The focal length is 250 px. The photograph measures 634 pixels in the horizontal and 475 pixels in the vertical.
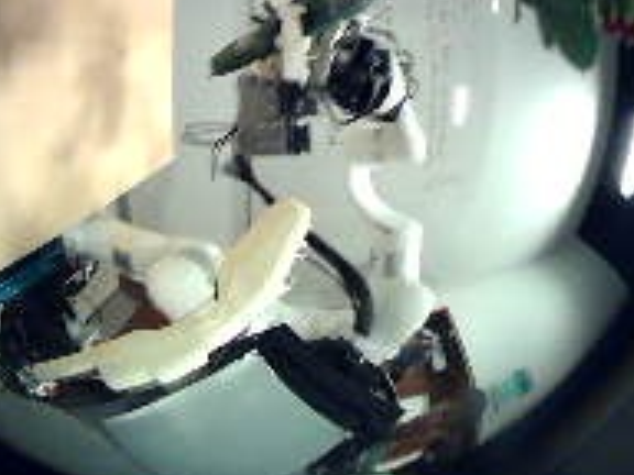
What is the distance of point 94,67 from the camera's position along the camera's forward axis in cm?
26.7

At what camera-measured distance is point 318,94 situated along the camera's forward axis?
288 mm

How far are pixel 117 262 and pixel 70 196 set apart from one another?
0.211 metres

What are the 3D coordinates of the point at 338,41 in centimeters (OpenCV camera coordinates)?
(4.1, -22.6, 25.0)

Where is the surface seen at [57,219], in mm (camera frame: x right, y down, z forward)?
(-423, 50, 335)

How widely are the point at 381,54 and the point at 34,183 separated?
549 millimetres

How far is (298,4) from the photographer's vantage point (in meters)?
0.205

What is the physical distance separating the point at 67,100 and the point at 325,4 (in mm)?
442

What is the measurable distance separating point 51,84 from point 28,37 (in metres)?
0.087

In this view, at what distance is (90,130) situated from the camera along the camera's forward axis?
1.082 feet

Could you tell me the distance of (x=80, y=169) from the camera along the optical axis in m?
0.343

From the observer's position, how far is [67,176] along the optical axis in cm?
32.1

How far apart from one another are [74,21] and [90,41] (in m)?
0.056

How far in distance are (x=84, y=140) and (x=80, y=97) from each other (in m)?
0.083

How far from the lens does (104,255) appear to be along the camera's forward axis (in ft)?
1.688

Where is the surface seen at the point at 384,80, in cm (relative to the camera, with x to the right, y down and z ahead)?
(9.5, -17.7, 27.9)

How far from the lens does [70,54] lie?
206 mm

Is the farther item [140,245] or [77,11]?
[140,245]

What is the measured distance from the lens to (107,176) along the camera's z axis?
1.399 ft
